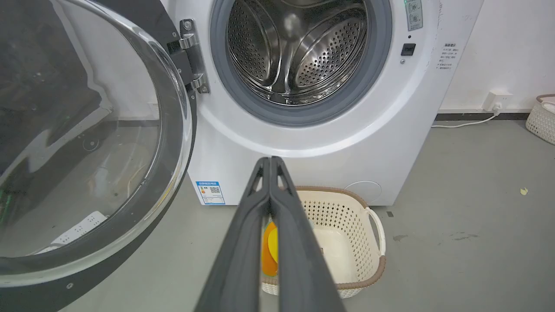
The surface at x=178, y=26 and the surface at x=480, y=217: which one is nearer to the camera? Answer: The surface at x=178, y=26.
In this picture, how far from the camera is the surface at x=408, y=157? Answer: 51.8 cm.
Looking at this photo, what's the depth of the surface at x=492, y=142? Answer: 88.3 cm.
What's the depth of the surface at x=179, y=297 in this frame? Answer: 51.3 cm.
If I'm looking through this camera, how far away is the surface at x=498, y=198? Answer: 66.6 cm.
Tell me how far into the scene the surface at x=444, y=270 sits, measured from the camera. Answer: 51.9 cm.
Estimate the distance that separates the surface at x=492, y=142 and the surface at x=178, y=26. Answer: 126.0 cm.
